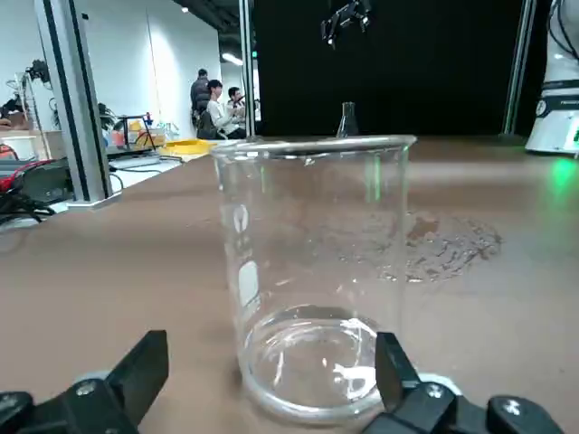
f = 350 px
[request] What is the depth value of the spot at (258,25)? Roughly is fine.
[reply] The camera is 1.52 m from the spot at (258,25).
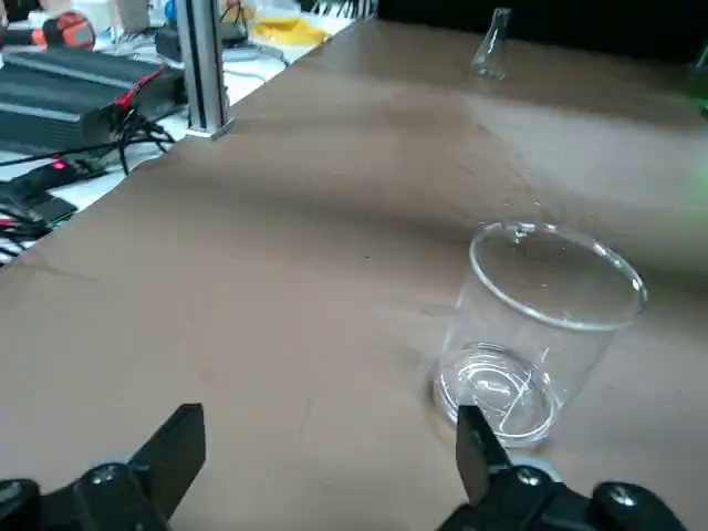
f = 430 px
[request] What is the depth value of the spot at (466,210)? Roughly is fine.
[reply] The camera is 0.52 m from the spot at (466,210).
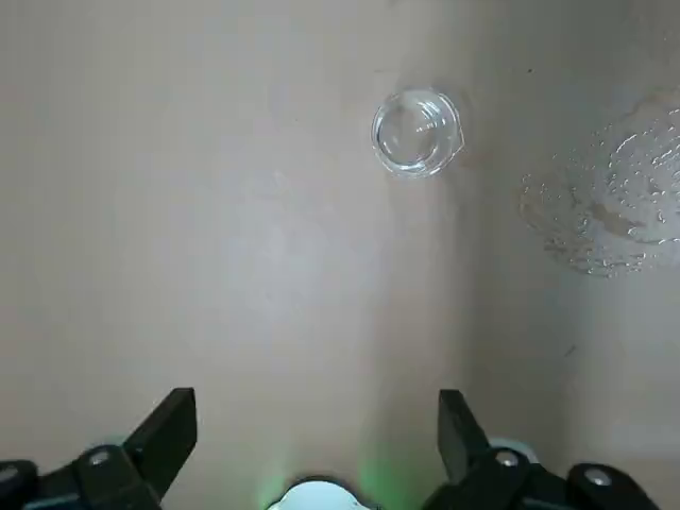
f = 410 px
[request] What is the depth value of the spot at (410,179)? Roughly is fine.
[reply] The camera is 0.56 m from the spot at (410,179).
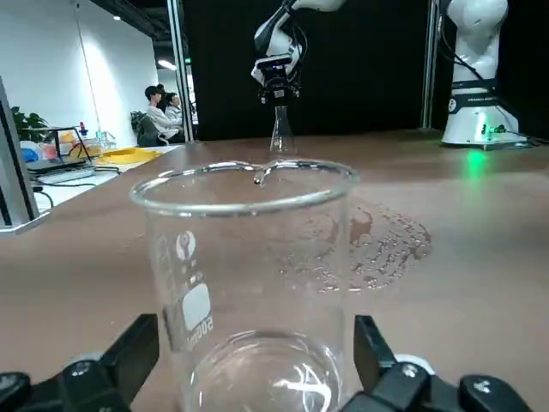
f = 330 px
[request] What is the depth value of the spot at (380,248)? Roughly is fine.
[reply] The camera is 0.34 m from the spot at (380,248).
